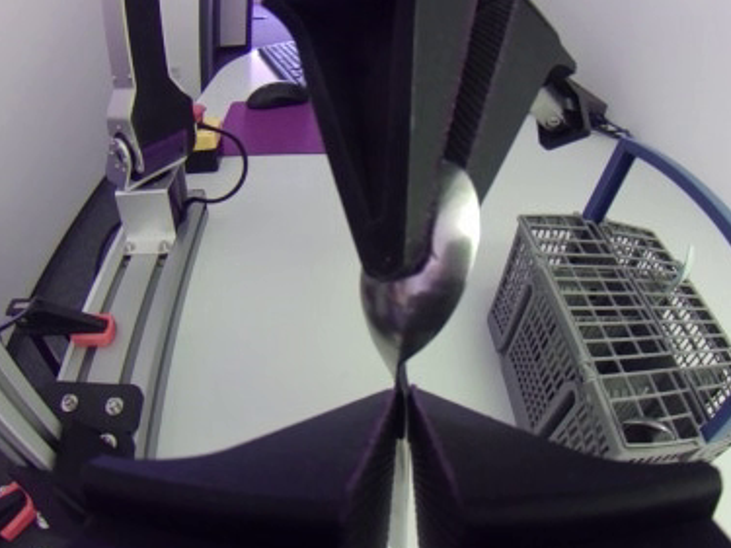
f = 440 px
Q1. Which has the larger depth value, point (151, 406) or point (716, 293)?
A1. The farther one is point (716, 293).

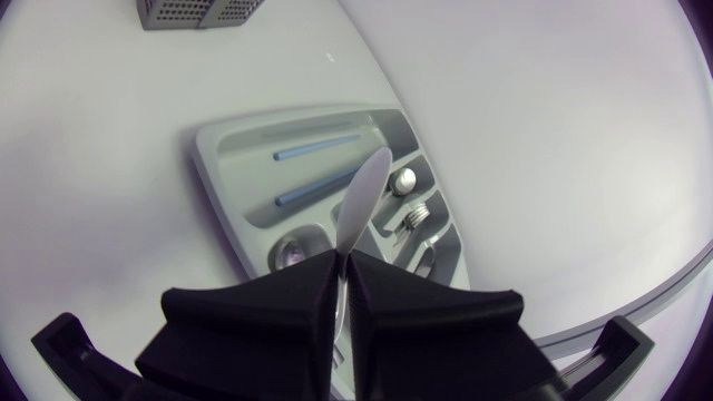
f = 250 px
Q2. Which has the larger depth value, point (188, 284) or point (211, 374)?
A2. The farther one is point (188, 284).

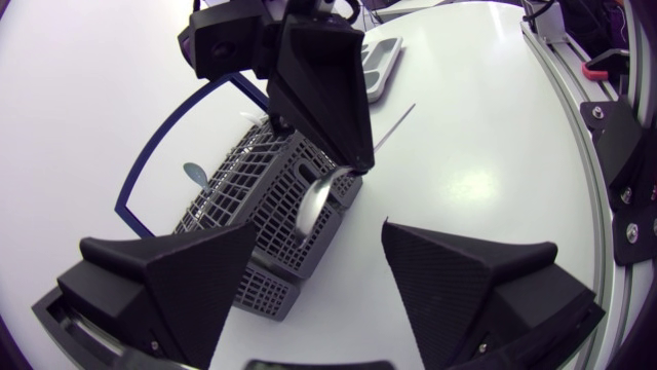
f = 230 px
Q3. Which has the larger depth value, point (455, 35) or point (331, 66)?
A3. The farther one is point (455, 35).

